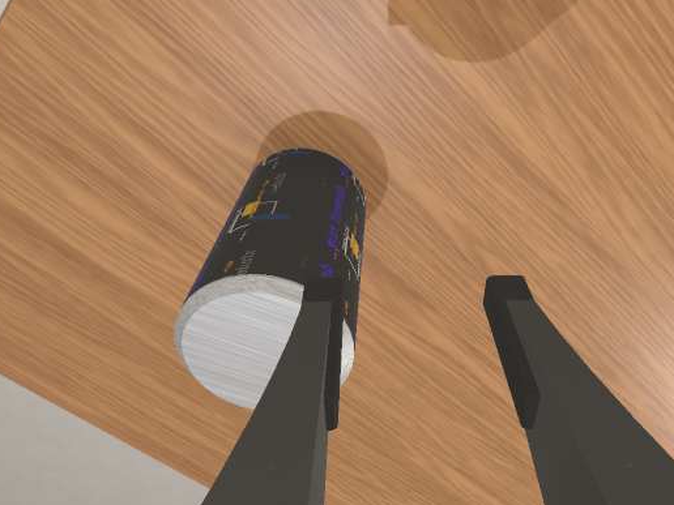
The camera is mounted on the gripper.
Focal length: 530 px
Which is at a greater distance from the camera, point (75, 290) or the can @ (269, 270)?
Point (75, 290).

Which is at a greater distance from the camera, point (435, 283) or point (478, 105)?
Point (435, 283).

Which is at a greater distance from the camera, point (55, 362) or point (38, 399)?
Point (38, 399).

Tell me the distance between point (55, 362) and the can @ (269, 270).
27.4 cm.

